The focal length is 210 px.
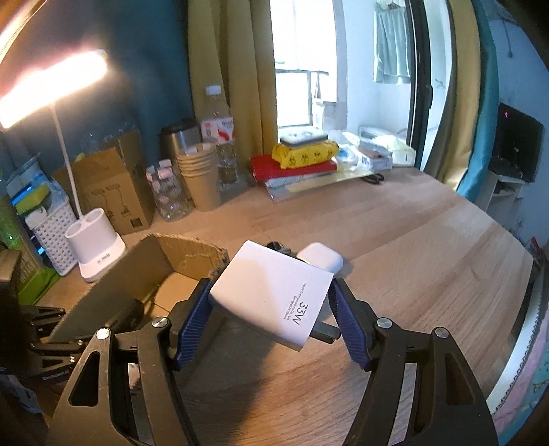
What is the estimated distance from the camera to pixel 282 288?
4.22 inches

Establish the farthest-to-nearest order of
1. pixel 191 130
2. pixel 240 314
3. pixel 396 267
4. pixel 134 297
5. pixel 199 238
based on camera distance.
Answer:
1. pixel 191 130
2. pixel 199 238
3. pixel 396 267
4. pixel 134 297
5. pixel 240 314

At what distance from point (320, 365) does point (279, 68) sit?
2331mm

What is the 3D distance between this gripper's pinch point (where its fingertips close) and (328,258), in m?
0.129

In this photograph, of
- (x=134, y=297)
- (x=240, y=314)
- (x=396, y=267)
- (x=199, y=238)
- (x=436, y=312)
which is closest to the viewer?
(x=240, y=314)

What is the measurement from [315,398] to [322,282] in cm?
12.2

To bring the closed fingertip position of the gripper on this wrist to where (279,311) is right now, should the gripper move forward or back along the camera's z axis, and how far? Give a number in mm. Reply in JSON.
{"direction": "back", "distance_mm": 32}

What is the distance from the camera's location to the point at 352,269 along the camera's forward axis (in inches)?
9.83

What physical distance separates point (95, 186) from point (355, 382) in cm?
45.9

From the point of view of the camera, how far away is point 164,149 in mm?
377

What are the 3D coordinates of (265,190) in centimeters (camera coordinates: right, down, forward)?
(-1.2, -7.1, 43.6)

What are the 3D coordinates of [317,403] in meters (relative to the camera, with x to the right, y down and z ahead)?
(0.039, 0.153, 0.130)

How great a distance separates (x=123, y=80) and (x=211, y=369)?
49.1 cm

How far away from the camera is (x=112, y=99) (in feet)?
0.894

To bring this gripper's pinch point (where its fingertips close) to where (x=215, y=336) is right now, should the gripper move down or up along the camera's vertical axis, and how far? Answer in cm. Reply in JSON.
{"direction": "down", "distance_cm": 7.9}

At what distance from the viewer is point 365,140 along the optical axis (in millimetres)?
463

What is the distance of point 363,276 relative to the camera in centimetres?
23.9

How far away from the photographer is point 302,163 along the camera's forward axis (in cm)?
41.9

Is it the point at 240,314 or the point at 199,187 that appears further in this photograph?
the point at 199,187

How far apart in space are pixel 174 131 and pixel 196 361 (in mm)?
377

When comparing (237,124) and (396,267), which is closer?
(396,267)

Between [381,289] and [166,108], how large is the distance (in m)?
0.483

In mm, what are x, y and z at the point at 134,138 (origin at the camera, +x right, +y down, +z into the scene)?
(-262, -164, 319)

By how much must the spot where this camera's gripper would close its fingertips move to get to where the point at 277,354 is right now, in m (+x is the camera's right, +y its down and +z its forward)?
(0.005, 0.086, 0.045)

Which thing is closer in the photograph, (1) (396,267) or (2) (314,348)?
(2) (314,348)

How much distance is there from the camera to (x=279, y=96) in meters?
1.939

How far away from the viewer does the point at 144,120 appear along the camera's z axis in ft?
1.098
